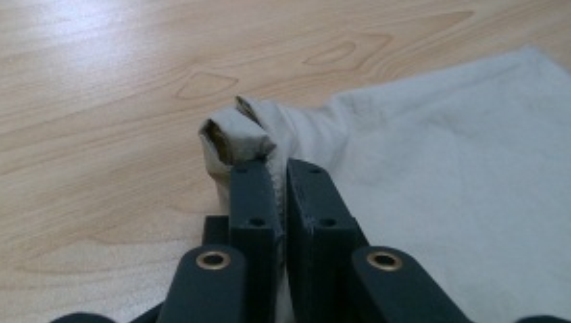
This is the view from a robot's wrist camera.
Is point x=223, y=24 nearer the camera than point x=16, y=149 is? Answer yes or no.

No

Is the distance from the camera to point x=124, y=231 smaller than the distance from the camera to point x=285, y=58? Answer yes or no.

Yes

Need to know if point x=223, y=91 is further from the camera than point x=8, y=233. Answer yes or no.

Yes

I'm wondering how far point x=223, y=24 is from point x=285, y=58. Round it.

About 4 cm.

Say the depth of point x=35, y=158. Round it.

Around 15 cm.

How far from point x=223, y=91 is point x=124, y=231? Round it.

Close to 8 cm.

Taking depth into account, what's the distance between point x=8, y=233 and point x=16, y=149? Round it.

I get 4 cm.

